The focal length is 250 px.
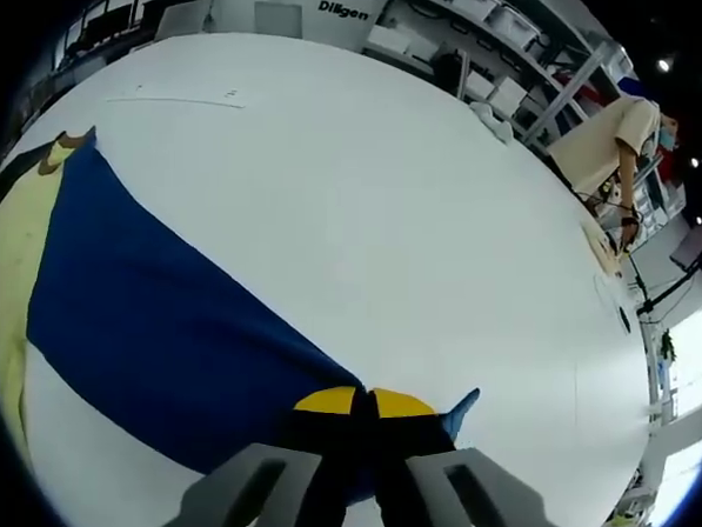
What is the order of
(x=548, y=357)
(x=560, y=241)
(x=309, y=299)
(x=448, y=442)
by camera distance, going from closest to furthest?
(x=448, y=442)
(x=309, y=299)
(x=548, y=357)
(x=560, y=241)

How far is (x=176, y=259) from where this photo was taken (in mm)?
115

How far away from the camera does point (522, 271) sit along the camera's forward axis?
22.2 centimetres

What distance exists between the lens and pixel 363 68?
446mm

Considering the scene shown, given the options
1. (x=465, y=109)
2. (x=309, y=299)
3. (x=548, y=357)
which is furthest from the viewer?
(x=465, y=109)

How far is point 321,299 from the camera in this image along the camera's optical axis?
135 millimetres

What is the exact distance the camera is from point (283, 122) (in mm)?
216

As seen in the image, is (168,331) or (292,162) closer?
(168,331)

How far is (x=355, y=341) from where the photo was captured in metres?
0.129

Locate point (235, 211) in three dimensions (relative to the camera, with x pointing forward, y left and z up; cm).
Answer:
(14.6, 7.5, 3.4)

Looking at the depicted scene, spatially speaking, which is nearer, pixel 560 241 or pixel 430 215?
pixel 430 215

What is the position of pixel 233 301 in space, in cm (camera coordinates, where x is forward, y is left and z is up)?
(11.1, 5.8, -1.8)

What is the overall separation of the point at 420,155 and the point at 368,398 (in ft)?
0.849

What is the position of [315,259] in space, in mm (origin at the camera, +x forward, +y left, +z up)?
(147, 21, 2)

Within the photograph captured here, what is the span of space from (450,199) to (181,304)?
0.245 metres

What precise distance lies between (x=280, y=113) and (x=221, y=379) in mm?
252

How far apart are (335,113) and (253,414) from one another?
300mm

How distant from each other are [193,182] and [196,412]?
0.148m

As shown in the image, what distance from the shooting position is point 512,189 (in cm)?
33.5

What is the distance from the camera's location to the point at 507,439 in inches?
4.67

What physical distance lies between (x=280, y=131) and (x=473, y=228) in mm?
210

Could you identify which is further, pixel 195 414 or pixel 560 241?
pixel 560 241

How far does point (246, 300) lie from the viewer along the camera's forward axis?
114mm
